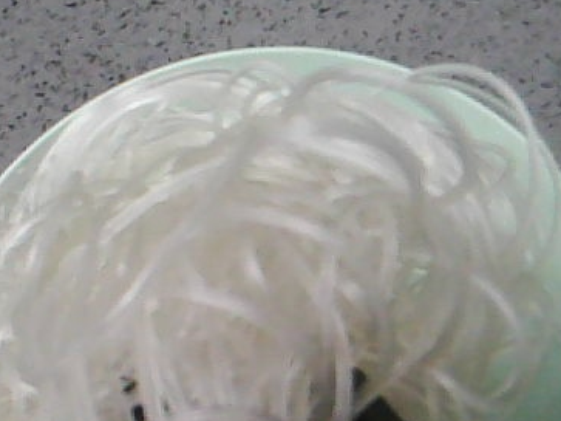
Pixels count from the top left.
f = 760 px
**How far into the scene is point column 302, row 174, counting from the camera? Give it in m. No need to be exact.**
0.15 meters

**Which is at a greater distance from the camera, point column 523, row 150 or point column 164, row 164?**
Point column 523, row 150

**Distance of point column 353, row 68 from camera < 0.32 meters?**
Yes

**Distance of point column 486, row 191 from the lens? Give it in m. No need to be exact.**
0.19 meters

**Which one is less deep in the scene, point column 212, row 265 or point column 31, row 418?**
Point column 212, row 265

